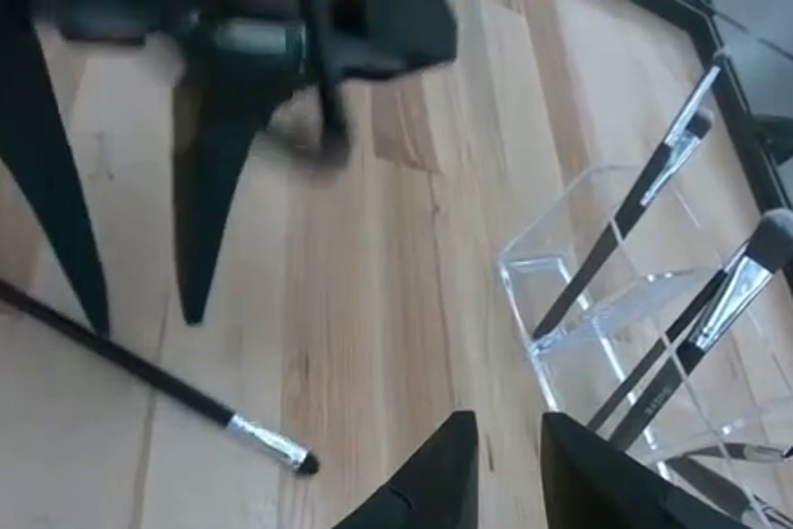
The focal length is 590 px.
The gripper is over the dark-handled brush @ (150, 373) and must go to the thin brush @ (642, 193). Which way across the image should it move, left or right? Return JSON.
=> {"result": "right"}
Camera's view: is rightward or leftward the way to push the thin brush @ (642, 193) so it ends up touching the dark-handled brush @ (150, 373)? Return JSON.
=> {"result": "leftward"}
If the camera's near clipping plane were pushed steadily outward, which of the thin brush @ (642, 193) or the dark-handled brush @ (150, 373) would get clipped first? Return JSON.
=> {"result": "the dark-handled brush"}
